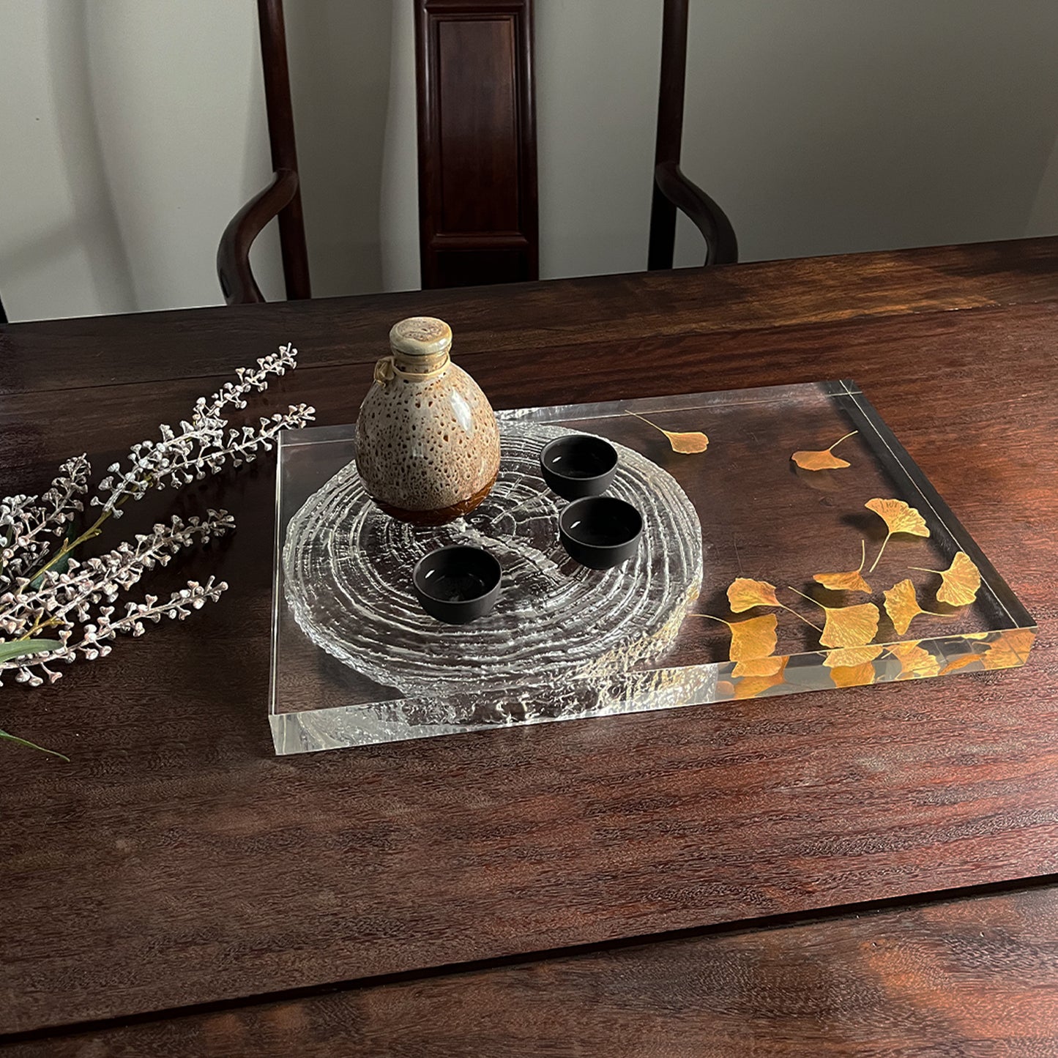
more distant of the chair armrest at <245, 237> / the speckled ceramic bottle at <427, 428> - the chair armrest
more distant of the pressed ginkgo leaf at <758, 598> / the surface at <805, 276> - the surface at <805, 276>
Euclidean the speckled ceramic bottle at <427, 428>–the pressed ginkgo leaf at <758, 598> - 22.8 centimetres
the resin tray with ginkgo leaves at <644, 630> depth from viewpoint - 97.5 centimetres
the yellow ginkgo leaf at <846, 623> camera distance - 98.0 centimetres
